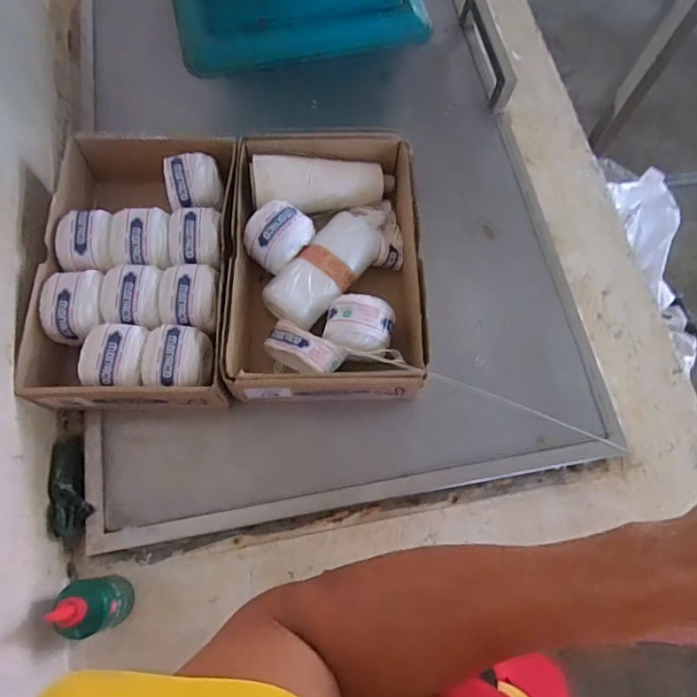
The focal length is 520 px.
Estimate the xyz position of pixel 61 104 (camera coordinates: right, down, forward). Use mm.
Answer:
(-401, -342, 725)

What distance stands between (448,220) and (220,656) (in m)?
0.534

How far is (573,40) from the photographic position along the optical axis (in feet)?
6.581

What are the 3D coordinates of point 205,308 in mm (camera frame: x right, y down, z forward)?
(-146, -41, 533)

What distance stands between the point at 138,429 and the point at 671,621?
467mm

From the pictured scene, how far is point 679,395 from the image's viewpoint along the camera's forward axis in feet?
1.965

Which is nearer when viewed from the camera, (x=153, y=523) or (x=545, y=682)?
(x=153, y=523)

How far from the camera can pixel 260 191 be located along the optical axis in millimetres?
583

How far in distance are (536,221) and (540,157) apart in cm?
12.0

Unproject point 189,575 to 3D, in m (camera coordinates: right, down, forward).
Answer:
(-0.156, 0.223, 0.513)

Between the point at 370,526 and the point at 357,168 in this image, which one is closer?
the point at 370,526

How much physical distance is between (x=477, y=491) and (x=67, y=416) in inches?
18.00

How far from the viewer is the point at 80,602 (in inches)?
16.89

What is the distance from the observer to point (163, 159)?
22.90 inches

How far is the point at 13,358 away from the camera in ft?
1.620

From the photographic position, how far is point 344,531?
21.32 inches

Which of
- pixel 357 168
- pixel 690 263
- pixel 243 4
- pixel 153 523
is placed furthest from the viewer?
pixel 690 263

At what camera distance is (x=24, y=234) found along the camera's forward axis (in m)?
0.568

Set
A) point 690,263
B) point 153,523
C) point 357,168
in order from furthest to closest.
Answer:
point 690,263 → point 357,168 → point 153,523

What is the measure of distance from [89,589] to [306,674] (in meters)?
0.287

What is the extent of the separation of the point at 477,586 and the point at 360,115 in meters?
0.613

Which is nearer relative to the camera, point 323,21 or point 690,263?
point 323,21

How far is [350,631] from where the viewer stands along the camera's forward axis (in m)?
0.287
